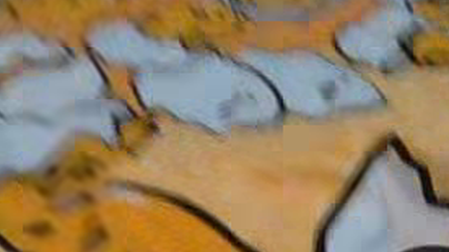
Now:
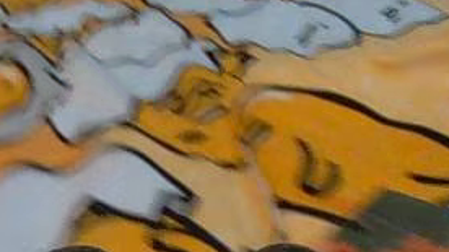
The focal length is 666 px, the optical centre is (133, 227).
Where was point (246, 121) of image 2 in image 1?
[93, 222]
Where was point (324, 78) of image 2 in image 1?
[193, 180]
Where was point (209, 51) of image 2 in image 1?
[116, 116]
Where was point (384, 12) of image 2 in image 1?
[322, 87]
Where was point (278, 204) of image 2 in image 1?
out of view
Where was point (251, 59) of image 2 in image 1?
[156, 132]
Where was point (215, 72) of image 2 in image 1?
[109, 144]
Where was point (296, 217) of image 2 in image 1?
out of view
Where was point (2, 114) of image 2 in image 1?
out of view
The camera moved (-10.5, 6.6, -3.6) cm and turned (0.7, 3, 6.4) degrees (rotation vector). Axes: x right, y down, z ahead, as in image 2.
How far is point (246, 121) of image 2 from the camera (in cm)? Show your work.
Same point in image 1: (93, 222)
Lens distortion: small
Corrected for the turn = (93, 222) rotated by (-0.7, -3, -6.4) degrees = (58, 237)
Parallax in x = 58 - 246 = -188 px
Pixels from centre = 58 - 133 = -75 px
Depth = (focal length · move right - pixels from centre · move ahead) / parallax = (666 · (-10.5) - (-75) · (-3.6)) / (-188) = (-6993 - 270) / (-188) = -7263 / (-188) = 38.6 cm
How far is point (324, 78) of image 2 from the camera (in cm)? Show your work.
Same point in image 1: (193, 180)
Lens distortion: small
Corrected for the turn = (193, 180) rotated by (-0.7, -3, -6.4) degrees = (153, 184)
Parallax in x = 153 - 324 = -171 px
Pixels from centre = 153 - 133 = 20 px
Depth = (focal length · move right - pixels from centre · move ahead) / parallax = (666 · (-10.5) - 20 · (-3.6)) / (-171) = (-6993 - (-72)) / (-171) = -6921 / (-171) = 40.5 cm
